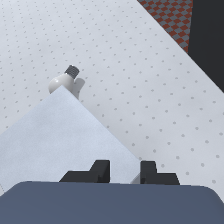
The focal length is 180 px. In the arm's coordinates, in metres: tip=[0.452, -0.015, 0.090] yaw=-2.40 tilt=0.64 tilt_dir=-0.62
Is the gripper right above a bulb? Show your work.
Bulb: at (64, 79)
Spot straight below the gripper: (128, 173)
Gap right in the image: about -0.082 m
Gap up in the image: about 0.103 m
Image right, in the arm's axes = (cos(yaw), sin(yaw)) = (cos(-2.40), sin(-2.40)) = (-0.737, -0.675)
Image up, in the arm's axes = (-sin(yaw), cos(yaw)) = (0.675, -0.737)
Move = gap right * image right + gap up * image up = -0.082 * (-0.737, -0.675) + 0.103 * (0.675, -0.737) = (0.130, -0.021) m
New position = tip + move = (0.452, -0.015) + (0.130, -0.021) = (0.582, -0.036) m
Length of the move = sqrt(0.130^2 + (-0.021)^2) = 0.132 m
Lined up (within 0.02 m)? 0.132 >= 0.02, so no
